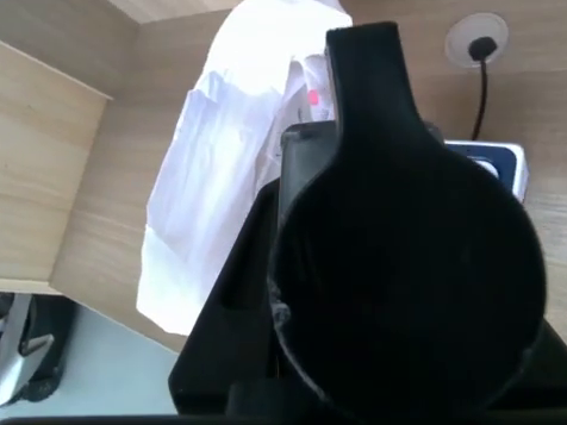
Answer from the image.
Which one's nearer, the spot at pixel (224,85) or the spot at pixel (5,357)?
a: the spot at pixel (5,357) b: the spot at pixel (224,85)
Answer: b
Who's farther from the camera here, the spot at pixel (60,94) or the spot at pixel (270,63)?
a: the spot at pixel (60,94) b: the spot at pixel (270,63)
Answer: a
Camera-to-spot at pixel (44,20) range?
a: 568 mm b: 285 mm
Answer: a
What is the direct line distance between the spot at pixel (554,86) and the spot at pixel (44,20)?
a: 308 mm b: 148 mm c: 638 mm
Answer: c
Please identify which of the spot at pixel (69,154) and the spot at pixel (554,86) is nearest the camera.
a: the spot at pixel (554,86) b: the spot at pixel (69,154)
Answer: a
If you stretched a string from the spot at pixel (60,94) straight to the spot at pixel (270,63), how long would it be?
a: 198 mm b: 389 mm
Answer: b
